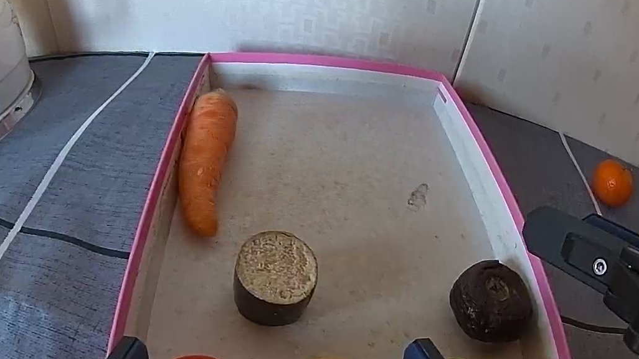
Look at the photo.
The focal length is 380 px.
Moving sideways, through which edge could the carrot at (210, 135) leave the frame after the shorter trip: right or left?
Left.
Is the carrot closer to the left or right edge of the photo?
Left.
